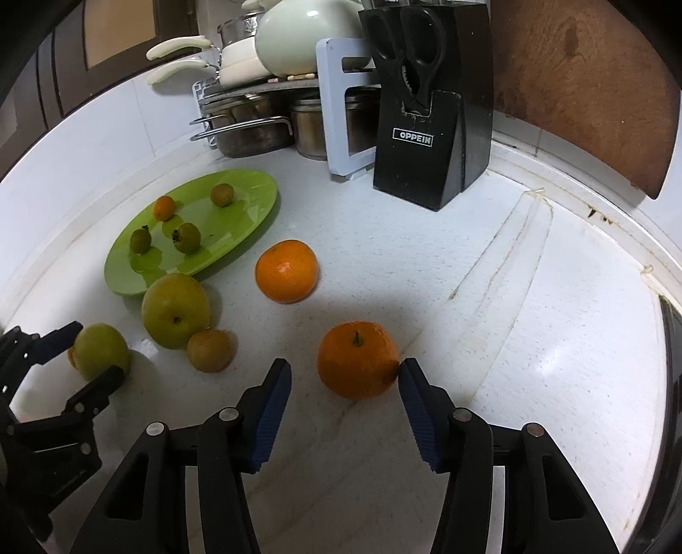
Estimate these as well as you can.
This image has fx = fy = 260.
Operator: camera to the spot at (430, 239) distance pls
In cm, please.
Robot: It's 21.3 centimeters away.
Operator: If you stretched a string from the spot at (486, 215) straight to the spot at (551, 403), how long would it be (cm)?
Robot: ~19.3 centimeters
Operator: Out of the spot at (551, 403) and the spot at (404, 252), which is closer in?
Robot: The spot at (551, 403), it seems.
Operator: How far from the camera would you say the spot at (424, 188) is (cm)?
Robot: Approximately 23.0 centimeters.
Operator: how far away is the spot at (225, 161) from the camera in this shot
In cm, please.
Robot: Maybe 39.8 centimeters.
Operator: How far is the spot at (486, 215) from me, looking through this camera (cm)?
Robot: It's about 23.6 centimeters away.
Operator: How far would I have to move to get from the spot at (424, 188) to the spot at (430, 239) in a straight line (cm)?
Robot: Straight line: 5.7 centimeters.
